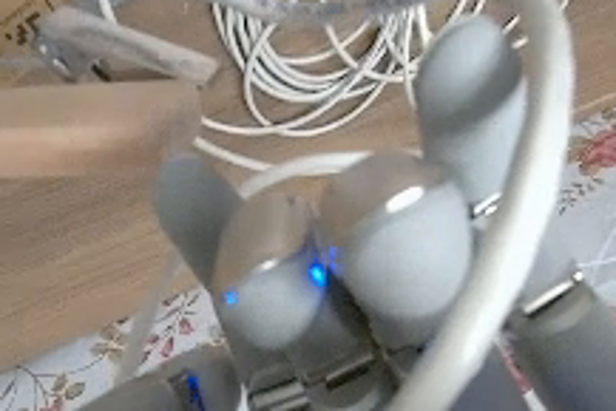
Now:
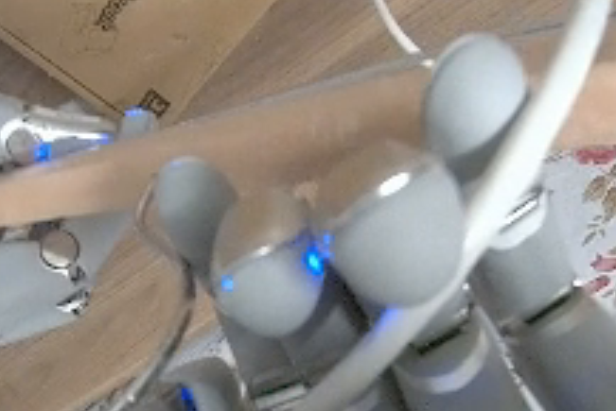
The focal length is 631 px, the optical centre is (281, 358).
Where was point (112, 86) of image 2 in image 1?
out of view
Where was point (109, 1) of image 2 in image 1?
out of view
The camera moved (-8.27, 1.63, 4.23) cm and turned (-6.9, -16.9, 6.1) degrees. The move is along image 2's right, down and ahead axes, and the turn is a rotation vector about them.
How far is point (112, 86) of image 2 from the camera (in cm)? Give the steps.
Same point in image 1: out of view, so can't triangulate
Depth ≈ 41.2 cm
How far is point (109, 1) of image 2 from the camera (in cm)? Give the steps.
Same point in image 1: out of view, so can't triangulate
Depth ≈ 37.2 cm
